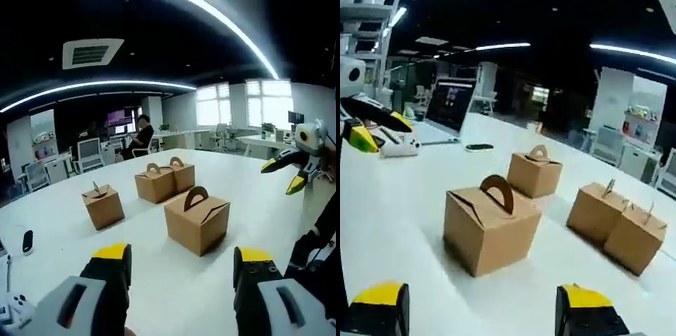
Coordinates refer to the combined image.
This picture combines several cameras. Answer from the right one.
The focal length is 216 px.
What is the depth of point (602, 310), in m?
0.073
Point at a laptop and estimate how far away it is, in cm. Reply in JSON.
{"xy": [447, 109], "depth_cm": 90.0}
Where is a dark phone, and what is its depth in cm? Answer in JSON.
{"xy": [479, 146], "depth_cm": 79.1}
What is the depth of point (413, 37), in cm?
462.8
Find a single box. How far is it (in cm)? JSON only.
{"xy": [536, 171], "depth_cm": 47.5}
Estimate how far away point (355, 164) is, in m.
0.514
